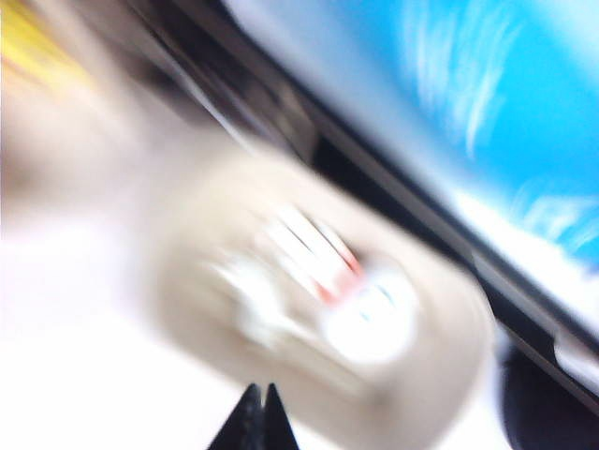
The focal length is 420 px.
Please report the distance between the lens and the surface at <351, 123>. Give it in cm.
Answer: 15.8 cm.
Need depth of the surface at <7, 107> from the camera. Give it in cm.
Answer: 25.1 cm.
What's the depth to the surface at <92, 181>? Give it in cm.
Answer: 25.8 cm.
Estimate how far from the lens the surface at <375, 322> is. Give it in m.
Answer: 0.266 m.
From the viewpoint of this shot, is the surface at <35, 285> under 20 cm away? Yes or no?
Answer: No.
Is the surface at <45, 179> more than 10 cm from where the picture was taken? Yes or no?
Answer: Yes.
